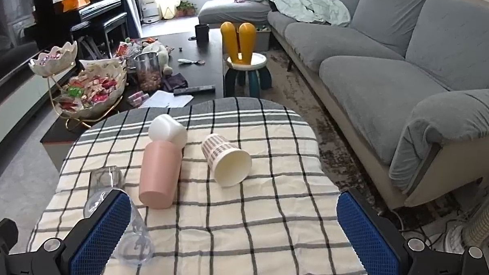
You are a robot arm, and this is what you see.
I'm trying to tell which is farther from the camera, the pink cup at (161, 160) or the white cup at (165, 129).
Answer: The white cup
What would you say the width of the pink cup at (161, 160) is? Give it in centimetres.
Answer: ~6.5 centimetres
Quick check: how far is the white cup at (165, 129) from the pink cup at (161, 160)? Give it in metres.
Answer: ~0.094 metres
